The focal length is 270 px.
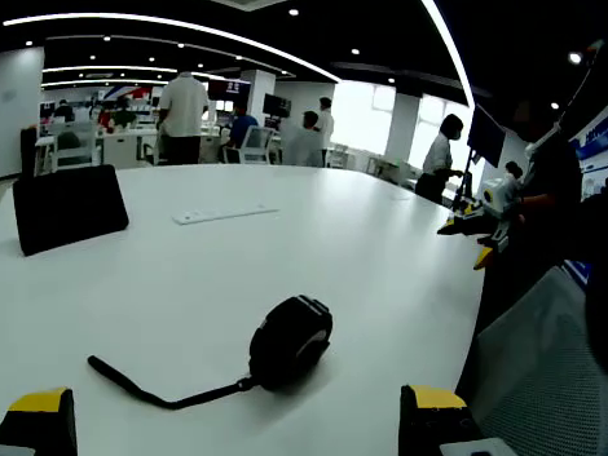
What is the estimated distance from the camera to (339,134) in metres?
6.410

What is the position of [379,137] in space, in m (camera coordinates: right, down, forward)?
(1.768, -2.045, 5.848)

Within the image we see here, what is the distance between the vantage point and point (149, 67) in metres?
4.981

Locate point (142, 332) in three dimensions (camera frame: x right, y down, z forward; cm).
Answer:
(-17.7, 11.6, 25.1)

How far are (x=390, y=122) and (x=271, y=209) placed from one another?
5.832 meters

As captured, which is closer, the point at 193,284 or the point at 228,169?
the point at 193,284

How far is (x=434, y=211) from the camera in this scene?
4.023ft

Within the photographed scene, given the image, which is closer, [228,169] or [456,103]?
[228,169]

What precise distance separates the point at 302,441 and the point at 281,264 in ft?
0.994

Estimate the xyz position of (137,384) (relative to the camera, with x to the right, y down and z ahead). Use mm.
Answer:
(-151, 147, 192)

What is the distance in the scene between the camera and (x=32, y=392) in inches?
4.89

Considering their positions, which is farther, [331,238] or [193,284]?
[331,238]

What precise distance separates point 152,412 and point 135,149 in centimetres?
347.3

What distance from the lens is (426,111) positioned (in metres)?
5.096

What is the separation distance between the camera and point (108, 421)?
5.66 inches

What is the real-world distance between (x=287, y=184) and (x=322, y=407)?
2.761 ft

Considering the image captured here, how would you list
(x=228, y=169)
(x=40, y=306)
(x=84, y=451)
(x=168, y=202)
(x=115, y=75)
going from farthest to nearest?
(x=115, y=75) → (x=228, y=169) → (x=168, y=202) → (x=40, y=306) → (x=84, y=451)

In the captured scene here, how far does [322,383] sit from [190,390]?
13.6cm

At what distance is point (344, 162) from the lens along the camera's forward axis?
5.774m

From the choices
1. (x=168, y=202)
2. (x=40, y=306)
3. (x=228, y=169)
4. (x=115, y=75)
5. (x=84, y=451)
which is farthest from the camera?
(x=115, y=75)

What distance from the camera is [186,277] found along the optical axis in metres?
0.367

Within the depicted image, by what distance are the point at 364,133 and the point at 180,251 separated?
628.9 centimetres

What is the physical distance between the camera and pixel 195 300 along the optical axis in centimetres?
32.6
